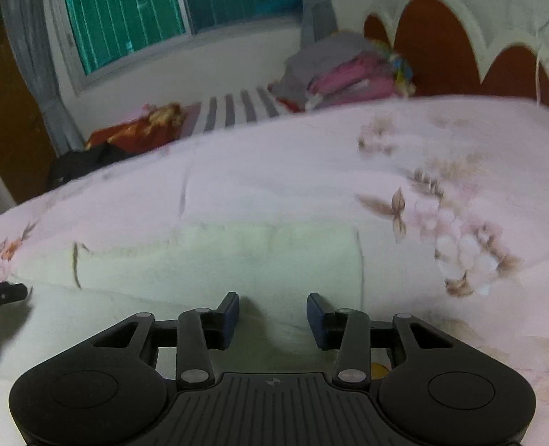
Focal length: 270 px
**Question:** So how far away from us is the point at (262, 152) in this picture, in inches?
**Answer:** I'd estimate 12.6 inches.

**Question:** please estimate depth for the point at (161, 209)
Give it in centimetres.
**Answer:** I'd estimate 26.8 centimetres.

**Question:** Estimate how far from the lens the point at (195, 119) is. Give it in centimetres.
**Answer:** Roughly 131.7 centimetres from the viewpoint.

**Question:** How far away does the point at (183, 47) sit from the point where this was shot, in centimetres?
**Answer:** Somewhere near 137.4 centimetres.

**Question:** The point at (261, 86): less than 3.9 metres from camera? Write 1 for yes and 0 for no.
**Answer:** 1

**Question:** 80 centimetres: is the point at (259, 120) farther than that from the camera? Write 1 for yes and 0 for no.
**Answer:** 1

